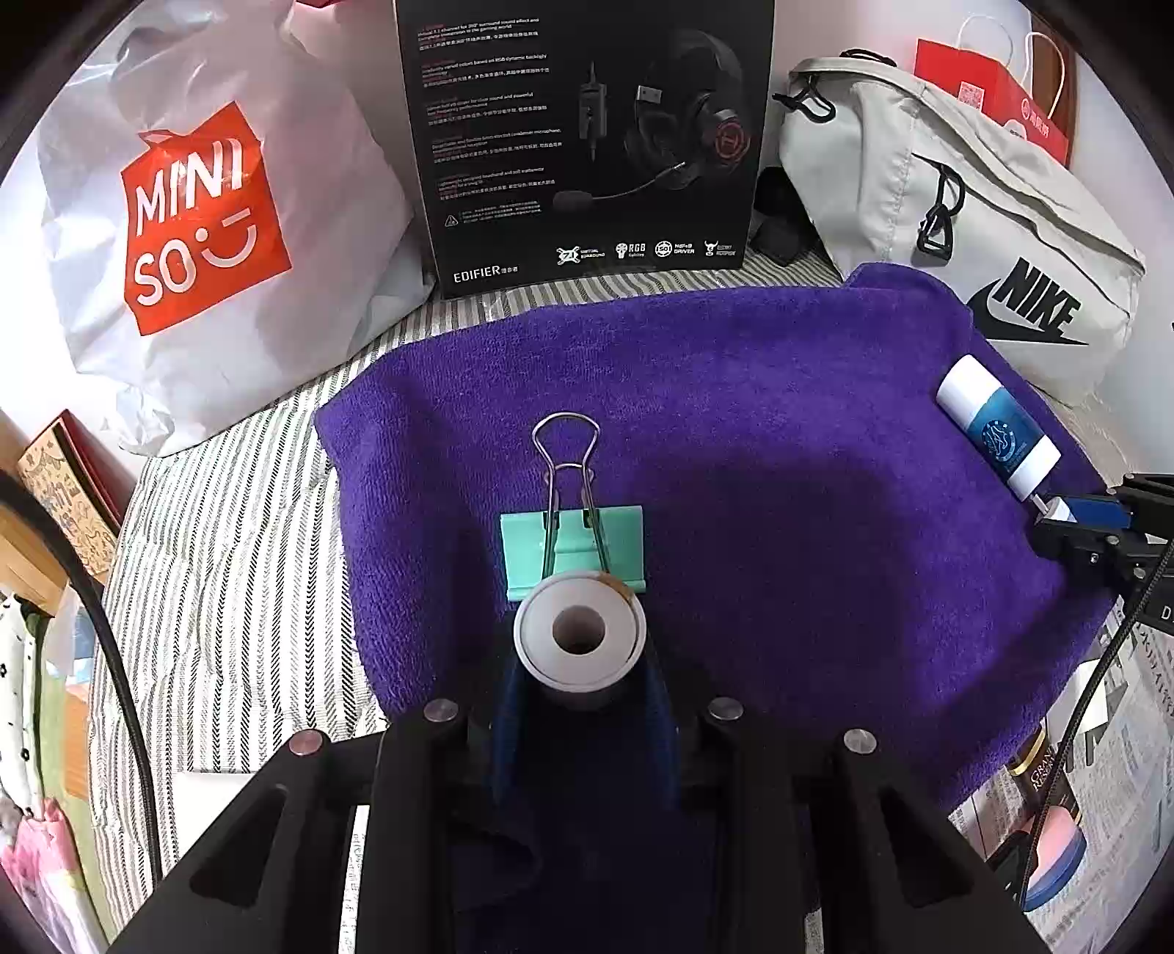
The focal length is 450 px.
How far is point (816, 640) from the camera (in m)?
0.122
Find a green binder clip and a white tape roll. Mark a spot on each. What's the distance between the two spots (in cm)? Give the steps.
Green binder clip: at (593, 538), depth ≈ 12.8 cm
White tape roll: at (580, 630), depth ≈ 10.7 cm
Offset across the image ≈ 2.1 cm
Depth offset = 12.8 - 10.7 = 2.1 cm
Total distance = √(offset across the image² + depth offset²) = √(2.1² + 2.1²) = 3.0 cm
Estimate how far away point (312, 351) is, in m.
0.194
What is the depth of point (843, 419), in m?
0.177
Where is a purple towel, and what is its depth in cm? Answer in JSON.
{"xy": [837, 555], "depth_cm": 13.9}
